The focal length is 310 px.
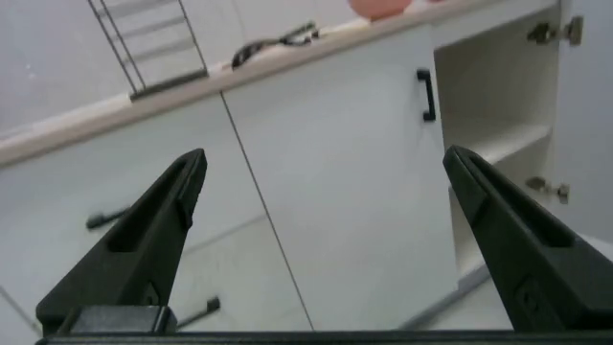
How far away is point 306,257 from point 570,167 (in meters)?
0.74

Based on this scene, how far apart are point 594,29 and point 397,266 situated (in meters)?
0.66

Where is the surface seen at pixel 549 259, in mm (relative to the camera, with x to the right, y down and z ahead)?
(59, 20, 75)

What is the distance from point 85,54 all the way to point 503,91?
1178 mm

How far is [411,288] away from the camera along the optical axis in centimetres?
73.8

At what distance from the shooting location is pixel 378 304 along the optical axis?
71.1 cm

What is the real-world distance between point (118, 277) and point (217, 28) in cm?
104.7

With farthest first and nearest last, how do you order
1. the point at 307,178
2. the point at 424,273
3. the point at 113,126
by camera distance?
the point at 424,273, the point at 307,178, the point at 113,126

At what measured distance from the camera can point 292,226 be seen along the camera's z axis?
571 millimetres

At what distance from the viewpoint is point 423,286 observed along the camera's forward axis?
754 millimetres

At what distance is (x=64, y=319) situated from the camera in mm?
63

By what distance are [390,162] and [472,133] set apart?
43.9 centimetres

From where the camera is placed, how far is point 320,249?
60.8 cm

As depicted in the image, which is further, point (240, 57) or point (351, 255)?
point (351, 255)

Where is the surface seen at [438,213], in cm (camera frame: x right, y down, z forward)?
(30.2, 8.4, 70.0)

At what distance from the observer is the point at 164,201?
0.10 metres

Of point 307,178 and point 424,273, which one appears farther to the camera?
point 424,273

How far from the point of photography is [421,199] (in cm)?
67.0

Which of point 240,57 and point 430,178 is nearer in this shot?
point 240,57

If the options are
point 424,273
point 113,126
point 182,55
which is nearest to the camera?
point 113,126

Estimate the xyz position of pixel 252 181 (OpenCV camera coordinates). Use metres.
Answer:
(-0.086, 0.010, 0.520)

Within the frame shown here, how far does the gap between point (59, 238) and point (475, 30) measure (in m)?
0.79

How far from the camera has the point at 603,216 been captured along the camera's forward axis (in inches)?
30.77
